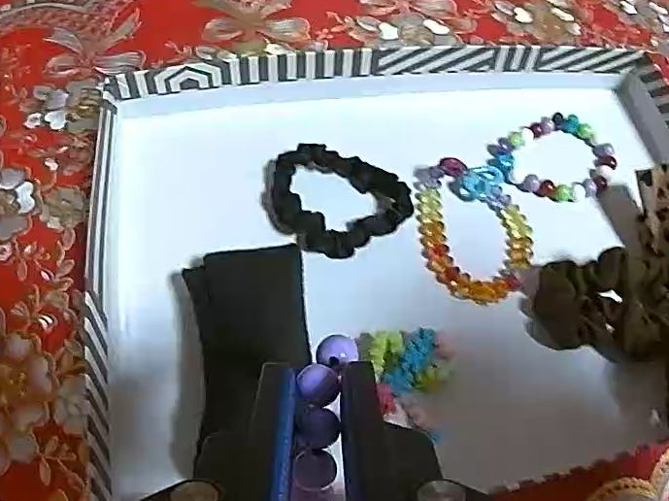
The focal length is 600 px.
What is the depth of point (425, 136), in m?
0.330
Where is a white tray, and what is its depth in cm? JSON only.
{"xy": [186, 139], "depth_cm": 32.2}
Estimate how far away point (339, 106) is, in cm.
33.8
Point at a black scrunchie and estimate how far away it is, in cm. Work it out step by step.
Location: (365, 178)
Edges: (271, 181), (395, 228)
Size in the image = √((395 - 271)² + (228 - 181)²) = 133 px
True size ≈ 6.6 cm
Distance = focal length × true size / size in the image = 600 × 6.6 / 133 = 29.8 cm
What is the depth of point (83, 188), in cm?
30.7
